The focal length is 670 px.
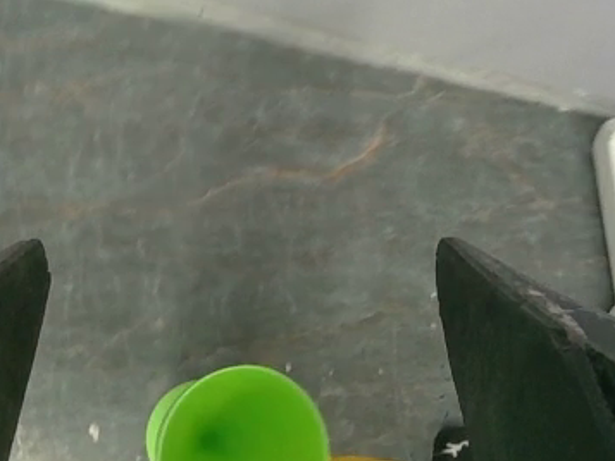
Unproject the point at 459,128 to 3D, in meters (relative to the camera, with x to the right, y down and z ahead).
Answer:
(0.133, -0.091, 0.600)

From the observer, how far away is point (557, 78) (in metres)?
0.60

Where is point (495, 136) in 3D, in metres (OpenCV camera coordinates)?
(0.166, -0.084, 0.608)

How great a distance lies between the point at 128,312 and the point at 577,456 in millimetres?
430

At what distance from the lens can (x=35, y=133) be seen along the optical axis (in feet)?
1.61

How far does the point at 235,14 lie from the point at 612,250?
1.251 feet

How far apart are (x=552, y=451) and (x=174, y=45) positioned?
49.9 cm

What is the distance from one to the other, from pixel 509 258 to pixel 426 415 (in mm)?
150

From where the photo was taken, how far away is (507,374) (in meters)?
0.11

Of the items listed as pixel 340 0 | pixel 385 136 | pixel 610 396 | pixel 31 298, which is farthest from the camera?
pixel 385 136

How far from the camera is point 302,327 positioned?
1.712 feet

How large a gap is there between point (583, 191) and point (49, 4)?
49.1 cm

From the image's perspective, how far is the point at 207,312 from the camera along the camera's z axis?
0.50 m

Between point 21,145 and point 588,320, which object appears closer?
point 588,320

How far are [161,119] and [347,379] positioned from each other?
24.6 centimetres

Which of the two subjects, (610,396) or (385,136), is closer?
(610,396)

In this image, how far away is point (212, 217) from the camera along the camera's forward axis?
0.52 m

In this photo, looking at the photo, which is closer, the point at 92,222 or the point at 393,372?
the point at 92,222

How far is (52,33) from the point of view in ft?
1.68

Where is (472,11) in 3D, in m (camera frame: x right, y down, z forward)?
(0.127, -0.170, 0.516)

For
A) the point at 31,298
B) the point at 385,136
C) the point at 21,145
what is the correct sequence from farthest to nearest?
1. the point at 385,136
2. the point at 21,145
3. the point at 31,298

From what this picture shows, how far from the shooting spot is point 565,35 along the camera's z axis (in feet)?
1.75

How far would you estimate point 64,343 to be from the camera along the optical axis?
47.0cm
